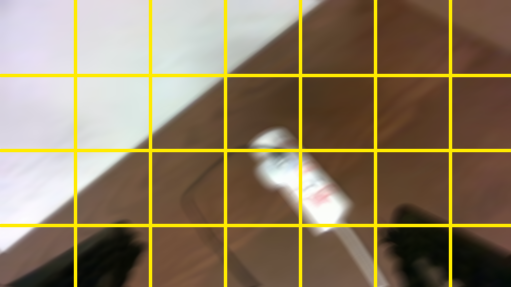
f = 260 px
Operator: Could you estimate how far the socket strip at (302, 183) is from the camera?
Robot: ~0.451 metres
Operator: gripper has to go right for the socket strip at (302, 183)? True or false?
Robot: true
